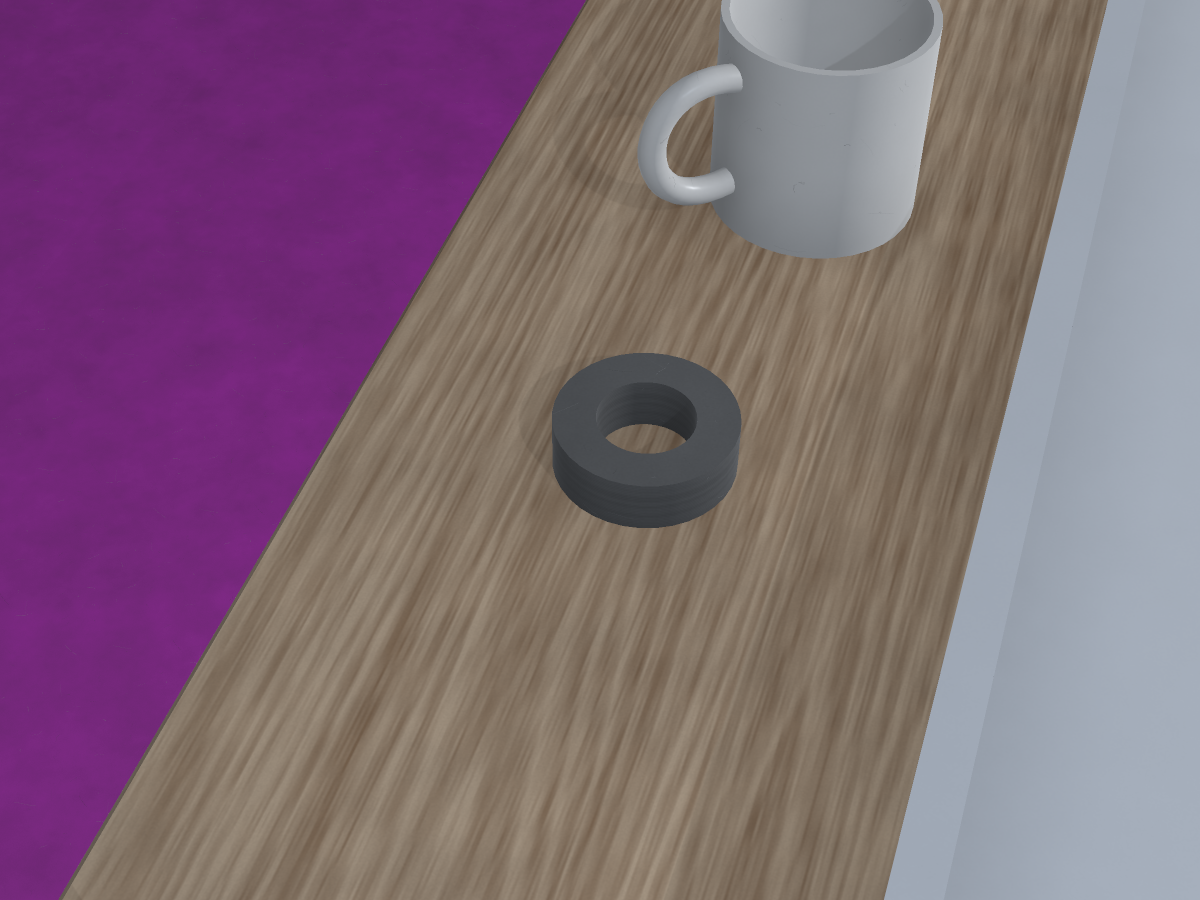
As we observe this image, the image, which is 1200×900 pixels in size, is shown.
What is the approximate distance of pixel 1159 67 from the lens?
0.77 metres

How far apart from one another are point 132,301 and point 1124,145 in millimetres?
1333

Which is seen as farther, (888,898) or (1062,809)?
(1062,809)

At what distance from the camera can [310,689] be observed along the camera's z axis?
54.9 cm

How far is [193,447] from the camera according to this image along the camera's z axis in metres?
1.75

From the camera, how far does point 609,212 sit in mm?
703

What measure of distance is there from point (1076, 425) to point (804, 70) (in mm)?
147

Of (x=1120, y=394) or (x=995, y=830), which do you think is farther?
(x=1120, y=394)

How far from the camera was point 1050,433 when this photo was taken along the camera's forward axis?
621 mm

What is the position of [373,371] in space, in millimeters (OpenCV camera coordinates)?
(-76, -26, 642)

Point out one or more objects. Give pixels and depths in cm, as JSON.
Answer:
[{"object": "mug", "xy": [807, 125], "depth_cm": 64.5}]

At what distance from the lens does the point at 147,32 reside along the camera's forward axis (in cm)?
221.4

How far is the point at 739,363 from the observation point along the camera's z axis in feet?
2.12

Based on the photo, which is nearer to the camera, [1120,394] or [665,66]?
[1120,394]

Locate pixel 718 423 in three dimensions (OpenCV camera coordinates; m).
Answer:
(0.037, -0.008, 0.600)

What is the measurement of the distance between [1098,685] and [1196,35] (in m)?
0.35

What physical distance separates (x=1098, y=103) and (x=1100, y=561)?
0.15 metres

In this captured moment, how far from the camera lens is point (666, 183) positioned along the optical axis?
0.66 meters
